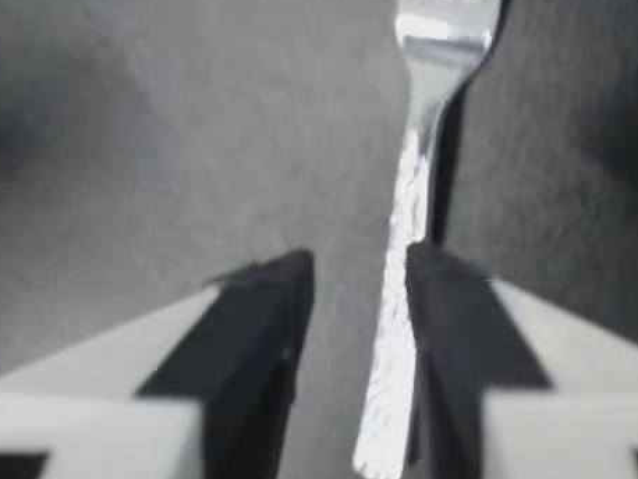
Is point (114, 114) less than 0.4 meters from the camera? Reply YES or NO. YES.
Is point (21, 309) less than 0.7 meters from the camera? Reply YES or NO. YES.
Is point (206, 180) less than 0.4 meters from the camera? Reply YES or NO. YES.
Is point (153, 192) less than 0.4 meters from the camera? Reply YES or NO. YES.
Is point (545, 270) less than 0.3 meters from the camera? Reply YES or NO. YES.
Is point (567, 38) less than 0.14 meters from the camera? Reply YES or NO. NO.
